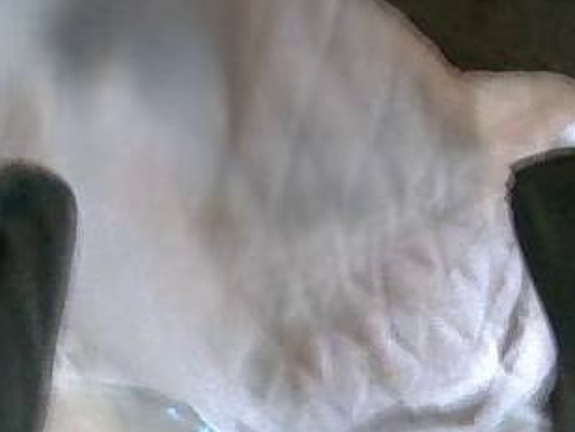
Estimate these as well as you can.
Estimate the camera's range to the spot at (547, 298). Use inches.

Approximately 3.8 inches

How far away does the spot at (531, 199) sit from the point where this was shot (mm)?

Approximately 101 millimeters

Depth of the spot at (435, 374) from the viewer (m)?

Approximately 0.220 meters

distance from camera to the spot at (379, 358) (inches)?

Approximately 8.6 inches

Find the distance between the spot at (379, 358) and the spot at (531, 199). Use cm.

Approximately 12.4 centimeters

